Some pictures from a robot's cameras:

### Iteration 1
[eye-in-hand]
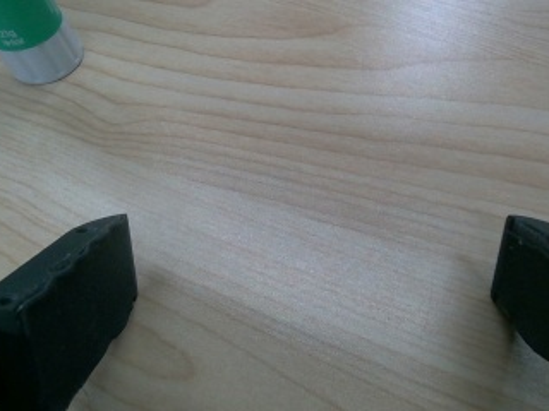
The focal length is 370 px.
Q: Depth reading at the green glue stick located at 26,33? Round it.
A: Estimated at 12 cm.

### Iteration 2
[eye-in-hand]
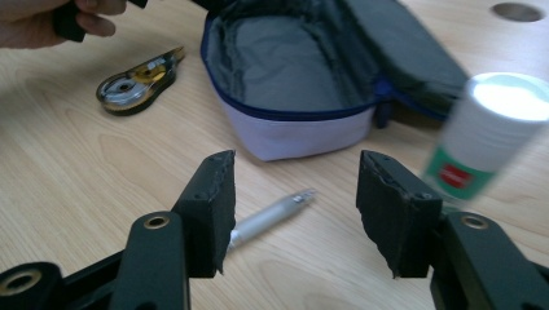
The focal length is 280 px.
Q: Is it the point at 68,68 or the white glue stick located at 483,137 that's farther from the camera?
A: The point at 68,68 is more distant.

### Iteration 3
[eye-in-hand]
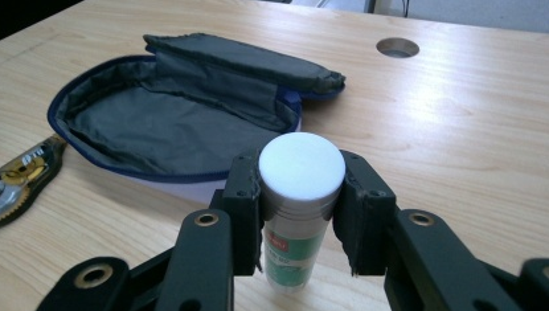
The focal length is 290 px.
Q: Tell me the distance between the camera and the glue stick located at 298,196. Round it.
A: Its depth is about 8 cm.

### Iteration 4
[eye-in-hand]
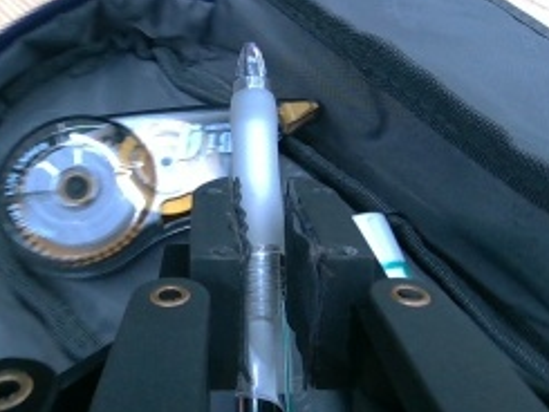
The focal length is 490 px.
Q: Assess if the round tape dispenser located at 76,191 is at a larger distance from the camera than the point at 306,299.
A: Yes
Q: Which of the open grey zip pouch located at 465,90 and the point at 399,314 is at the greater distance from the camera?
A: It would be the open grey zip pouch located at 465,90.
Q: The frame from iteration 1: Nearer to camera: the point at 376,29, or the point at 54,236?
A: The nearer one is the point at 54,236.
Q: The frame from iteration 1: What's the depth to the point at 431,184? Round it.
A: It's roughly 11 cm from the lens.
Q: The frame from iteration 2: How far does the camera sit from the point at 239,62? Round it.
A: 27 cm from the camera.
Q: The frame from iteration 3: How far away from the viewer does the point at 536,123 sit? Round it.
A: Looks like 25 cm.
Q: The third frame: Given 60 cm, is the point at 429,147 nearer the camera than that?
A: Yes
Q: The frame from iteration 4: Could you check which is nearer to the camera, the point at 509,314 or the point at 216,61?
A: The point at 509,314 is the nearer one.
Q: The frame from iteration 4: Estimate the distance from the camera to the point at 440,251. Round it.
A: 15 cm from the camera.
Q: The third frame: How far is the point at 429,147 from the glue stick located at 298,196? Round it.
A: About 20 cm.
